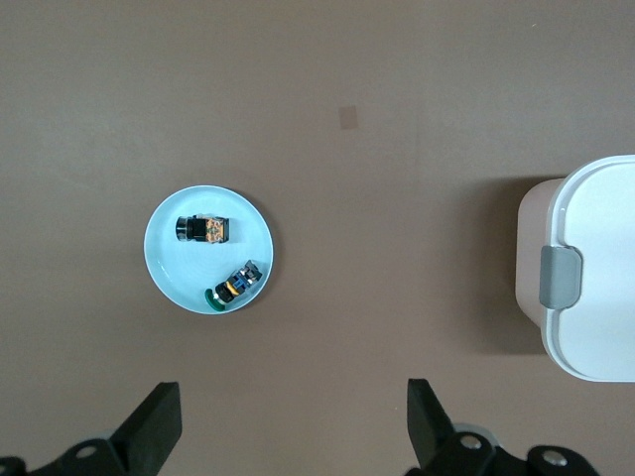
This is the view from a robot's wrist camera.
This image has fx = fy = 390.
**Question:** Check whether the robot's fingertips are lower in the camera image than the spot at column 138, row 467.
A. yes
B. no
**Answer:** B. no

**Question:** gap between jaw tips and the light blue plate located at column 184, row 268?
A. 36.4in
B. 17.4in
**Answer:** B. 17.4in

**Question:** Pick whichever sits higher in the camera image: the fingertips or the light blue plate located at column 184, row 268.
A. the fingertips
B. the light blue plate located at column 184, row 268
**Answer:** B. the light blue plate located at column 184, row 268

